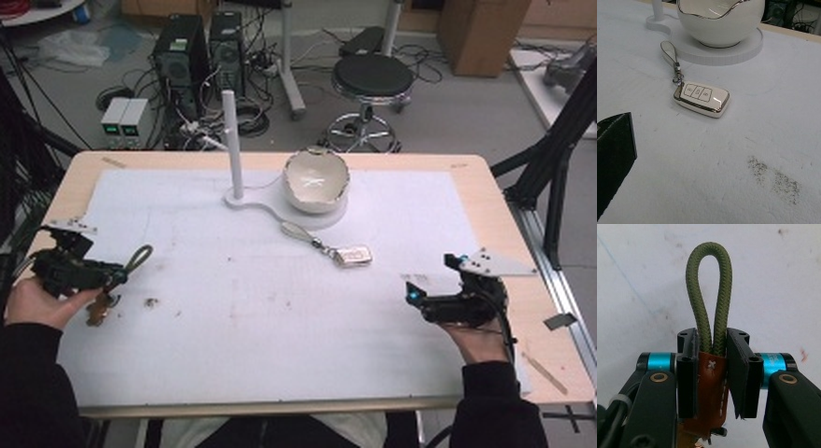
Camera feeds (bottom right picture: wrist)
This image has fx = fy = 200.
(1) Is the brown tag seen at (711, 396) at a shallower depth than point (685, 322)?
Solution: Yep
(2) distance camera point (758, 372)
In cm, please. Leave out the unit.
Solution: 7.7
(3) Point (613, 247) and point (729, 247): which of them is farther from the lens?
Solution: point (729, 247)
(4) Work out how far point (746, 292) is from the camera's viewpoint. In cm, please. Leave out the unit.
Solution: 19.1
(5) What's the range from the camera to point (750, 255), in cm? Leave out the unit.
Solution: 20.7
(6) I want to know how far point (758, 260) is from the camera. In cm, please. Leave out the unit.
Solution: 20.7
